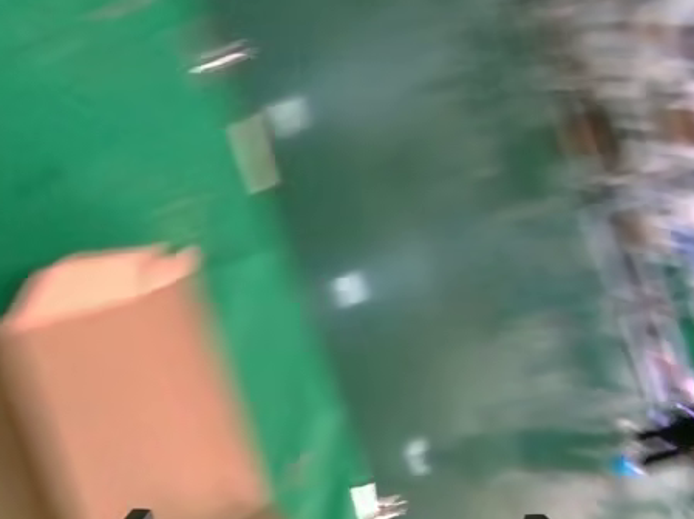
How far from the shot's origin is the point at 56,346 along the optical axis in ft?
1.430

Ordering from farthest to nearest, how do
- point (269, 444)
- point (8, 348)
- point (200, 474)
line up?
point (269, 444)
point (200, 474)
point (8, 348)

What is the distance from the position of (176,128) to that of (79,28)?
13.5 centimetres

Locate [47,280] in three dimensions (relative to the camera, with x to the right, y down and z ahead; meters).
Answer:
(-0.210, 0.014, 0.409)

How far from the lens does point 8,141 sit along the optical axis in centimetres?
47.8

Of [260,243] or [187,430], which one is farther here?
[260,243]

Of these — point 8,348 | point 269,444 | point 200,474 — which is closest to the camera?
point 8,348

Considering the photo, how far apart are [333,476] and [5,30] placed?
0.564 metres

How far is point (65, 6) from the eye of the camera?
56.6 centimetres

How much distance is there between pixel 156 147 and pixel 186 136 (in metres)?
0.050

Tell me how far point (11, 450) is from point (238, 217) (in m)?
0.366

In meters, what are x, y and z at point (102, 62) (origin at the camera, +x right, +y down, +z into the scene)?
(-0.241, -0.195, 0.587)

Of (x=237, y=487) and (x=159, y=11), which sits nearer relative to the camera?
(x=237, y=487)

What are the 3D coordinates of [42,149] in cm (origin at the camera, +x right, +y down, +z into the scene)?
(-26.1, -9.5, 50.4)

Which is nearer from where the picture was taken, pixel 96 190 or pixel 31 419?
pixel 31 419

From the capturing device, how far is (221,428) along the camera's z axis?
57.1 centimetres

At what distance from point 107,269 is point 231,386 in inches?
7.65

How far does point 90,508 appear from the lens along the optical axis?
0.416 metres

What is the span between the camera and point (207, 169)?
677mm

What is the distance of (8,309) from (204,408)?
7.85 inches

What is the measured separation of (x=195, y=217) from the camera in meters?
0.639

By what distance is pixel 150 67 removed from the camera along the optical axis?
25.32 inches

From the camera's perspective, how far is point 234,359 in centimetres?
62.2
